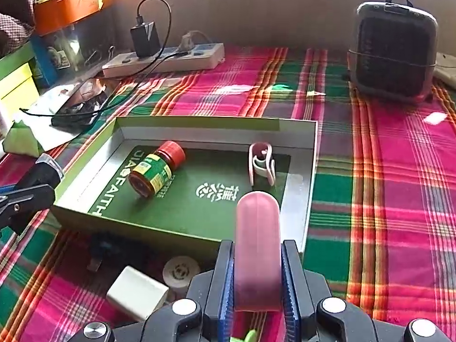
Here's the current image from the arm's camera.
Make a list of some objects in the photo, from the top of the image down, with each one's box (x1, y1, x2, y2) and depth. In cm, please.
black power adapter: [130, 14, 161, 59]; 49.8 cm
white power strip: [102, 43, 224, 78]; 48.0 cm
green cardboard box: [52, 116, 317, 264]; 25.2 cm
green plastic object: [2, 121, 45, 158]; 33.3 cm
pink white looped object: [249, 142, 275, 186]; 27.2 cm
white round spool: [163, 256, 200, 298]; 19.2 cm

